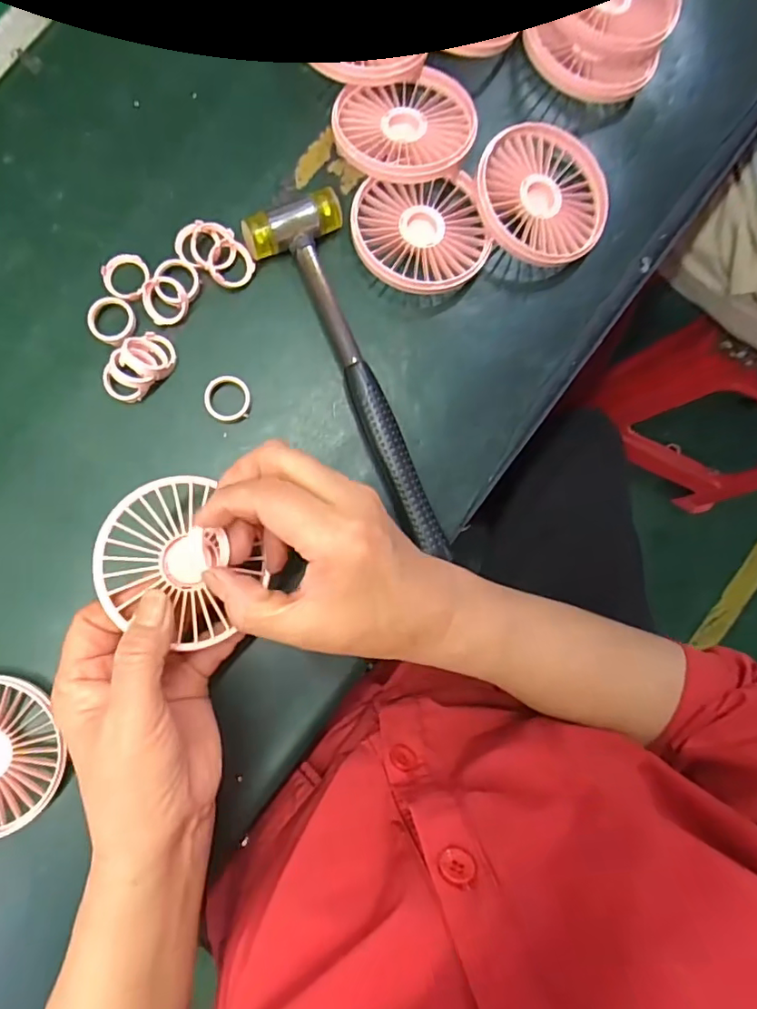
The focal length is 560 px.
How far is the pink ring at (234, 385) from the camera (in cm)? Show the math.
Opposite edges: (227, 375), (227, 424)
Actual span ≈ 3.0 cm
Span in the image = 424 − 375 = 49 px
Distance = focal length × actual span ÷ span in the image = 560 × 3.0 ÷ 49 = 34.3 cm
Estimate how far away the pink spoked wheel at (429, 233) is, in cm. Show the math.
Opposite edges: (352, 242), (493, 242)
Actual span ≈ 8.9 cm
Span in the image = 493 − 352 = 141 px
Distance = focal length × actual span ÷ span in the image = 560 × 8.9 ÷ 141 = 35.3 cm
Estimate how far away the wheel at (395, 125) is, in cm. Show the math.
Opposite edges: (331, 125), (478, 125)
Actual span ≈ 9.3 cm
Span in the image = 478 − 331 = 147 px
Distance = focal length × actual span ÷ span in the image = 560 × 9.3 ÷ 147 = 35.4 cm
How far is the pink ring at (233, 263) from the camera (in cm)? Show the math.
Opposite edges: (206, 269), (256, 269)
Actual span ≈ 3.1 cm
Span in the image = 256 − 206 = 50 px
Distance = focal length × actual span ÷ span in the image = 560 × 3.1 ÷ 50 = 34.7 cm
